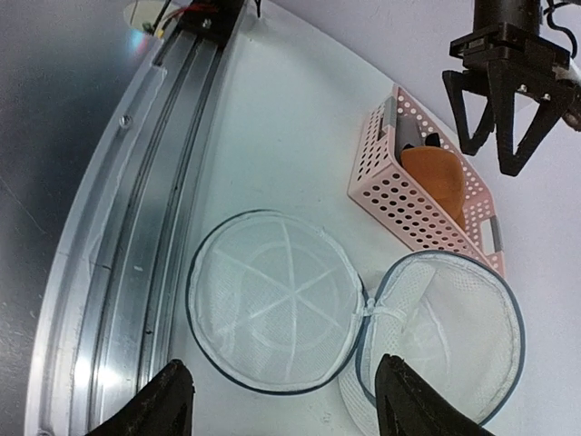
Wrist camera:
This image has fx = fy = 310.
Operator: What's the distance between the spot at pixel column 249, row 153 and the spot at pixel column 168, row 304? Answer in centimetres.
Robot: 17.8 centimetres
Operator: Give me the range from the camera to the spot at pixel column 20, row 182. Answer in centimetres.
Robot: 17.1 centimetres
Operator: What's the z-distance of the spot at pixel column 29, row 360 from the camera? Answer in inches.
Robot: 5.2 inches
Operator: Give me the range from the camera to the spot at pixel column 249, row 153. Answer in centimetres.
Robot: 31.9 centimetres
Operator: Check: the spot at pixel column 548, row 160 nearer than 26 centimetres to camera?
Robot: No
